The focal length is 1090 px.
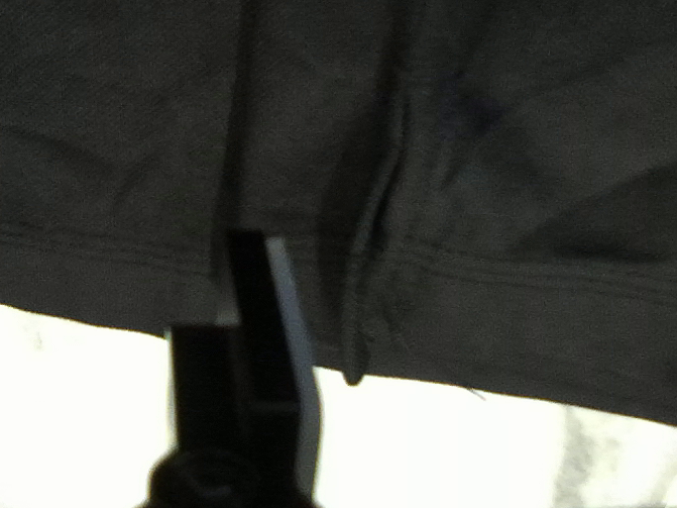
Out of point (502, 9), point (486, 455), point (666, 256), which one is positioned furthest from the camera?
point (486, 455)

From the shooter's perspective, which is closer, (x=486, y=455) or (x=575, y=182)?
(x=575, y=182)

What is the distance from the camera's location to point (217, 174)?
213mm

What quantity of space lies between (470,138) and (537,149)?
11 mm

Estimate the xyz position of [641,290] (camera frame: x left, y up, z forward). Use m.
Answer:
(-0.054, -0.007, 0.212)

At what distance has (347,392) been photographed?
0.795ft

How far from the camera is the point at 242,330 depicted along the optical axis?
4.68 inches

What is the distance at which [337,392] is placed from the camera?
24.3 cm

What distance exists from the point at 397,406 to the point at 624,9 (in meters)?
0.097

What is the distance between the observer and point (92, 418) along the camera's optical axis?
10.33 inches

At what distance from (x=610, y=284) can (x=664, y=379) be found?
0.93 inches

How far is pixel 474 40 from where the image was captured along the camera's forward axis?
19.0cm

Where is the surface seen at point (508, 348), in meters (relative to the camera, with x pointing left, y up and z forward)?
(-0.032, -0.019, 0.223)

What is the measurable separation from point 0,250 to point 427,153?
0.096 m

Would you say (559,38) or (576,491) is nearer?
(559,38)

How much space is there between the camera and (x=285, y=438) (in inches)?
4.23

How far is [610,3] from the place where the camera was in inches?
7.22

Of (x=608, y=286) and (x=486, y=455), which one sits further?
(x=486, y=455)

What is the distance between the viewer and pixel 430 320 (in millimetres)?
222

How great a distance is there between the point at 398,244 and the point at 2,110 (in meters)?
0.083

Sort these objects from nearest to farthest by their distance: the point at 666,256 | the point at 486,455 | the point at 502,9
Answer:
1. the point at 502,9
2. the point at 666,256
3. the point at 486,455

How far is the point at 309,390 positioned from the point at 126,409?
0.156 metres

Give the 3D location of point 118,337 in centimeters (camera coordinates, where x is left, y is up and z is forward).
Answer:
(5.0, -1.9, 24.6)
